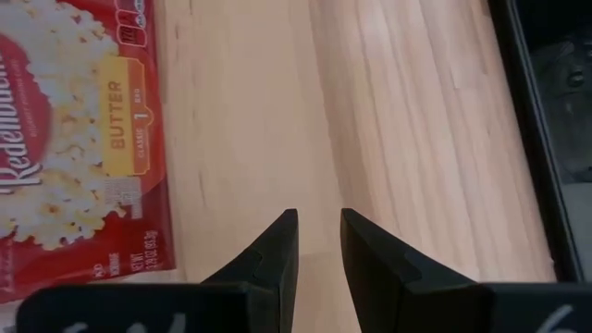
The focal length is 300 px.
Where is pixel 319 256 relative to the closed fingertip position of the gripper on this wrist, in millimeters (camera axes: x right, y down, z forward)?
(6, 41, 92)

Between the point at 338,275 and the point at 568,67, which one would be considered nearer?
the point at 338,275

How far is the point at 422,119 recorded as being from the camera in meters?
0.275

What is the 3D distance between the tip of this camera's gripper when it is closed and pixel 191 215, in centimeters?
8.9

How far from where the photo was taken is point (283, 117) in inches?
8.12

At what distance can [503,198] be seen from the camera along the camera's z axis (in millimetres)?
315

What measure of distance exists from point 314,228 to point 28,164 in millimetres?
155

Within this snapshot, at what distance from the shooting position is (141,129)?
0.150 m

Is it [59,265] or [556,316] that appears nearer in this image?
[556,316]

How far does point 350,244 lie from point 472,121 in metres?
0.287

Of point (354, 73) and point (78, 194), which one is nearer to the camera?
point (78, 194)

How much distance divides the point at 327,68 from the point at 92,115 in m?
0.161

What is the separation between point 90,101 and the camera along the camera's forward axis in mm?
142

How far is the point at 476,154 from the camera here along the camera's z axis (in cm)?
30.6

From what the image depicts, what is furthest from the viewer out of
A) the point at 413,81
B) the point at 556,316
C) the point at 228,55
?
the point at 413,81

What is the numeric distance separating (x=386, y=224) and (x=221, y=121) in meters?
0.146

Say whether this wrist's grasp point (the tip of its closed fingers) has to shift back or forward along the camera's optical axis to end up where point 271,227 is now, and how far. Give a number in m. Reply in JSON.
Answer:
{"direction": "back", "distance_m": 0.022}

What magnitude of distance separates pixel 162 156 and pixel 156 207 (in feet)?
0.086

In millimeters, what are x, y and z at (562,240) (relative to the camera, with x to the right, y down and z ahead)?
(300, 81, 330)

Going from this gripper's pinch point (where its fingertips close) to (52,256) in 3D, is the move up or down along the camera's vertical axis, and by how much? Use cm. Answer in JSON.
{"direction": "down", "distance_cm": 1.9}

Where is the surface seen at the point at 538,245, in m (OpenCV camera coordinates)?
(0.275, 0.087, 0.333)

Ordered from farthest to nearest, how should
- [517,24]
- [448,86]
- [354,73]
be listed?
[517,24], [448,86], [354,73]

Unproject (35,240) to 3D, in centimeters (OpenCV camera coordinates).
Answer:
(-10.9, 3.1, 12.5)

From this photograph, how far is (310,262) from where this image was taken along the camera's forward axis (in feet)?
0.648

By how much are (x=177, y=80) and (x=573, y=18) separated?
2.330 m

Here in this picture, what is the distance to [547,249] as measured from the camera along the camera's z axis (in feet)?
1.113

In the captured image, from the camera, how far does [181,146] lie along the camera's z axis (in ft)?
0.559
